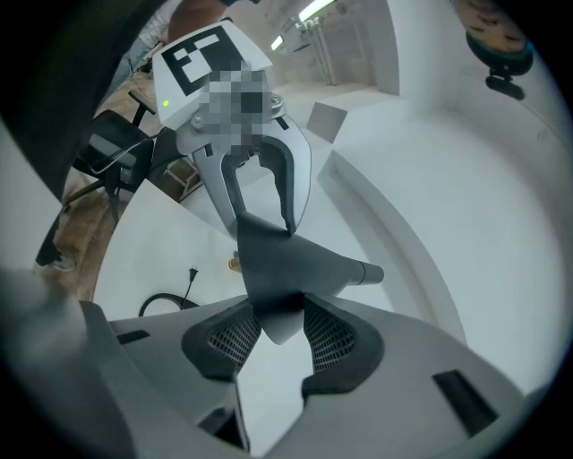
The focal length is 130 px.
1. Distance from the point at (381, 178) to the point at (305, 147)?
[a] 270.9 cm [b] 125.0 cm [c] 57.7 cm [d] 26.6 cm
[c]
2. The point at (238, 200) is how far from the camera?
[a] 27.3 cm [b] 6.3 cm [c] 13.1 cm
[c]
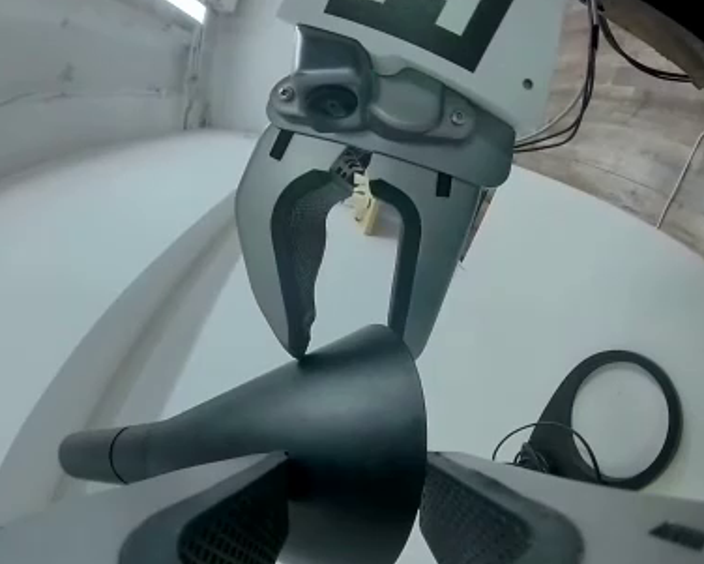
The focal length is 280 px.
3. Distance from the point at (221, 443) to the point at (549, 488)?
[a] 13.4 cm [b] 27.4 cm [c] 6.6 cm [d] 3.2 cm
[a]
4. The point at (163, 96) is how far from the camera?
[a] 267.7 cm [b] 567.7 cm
[a]
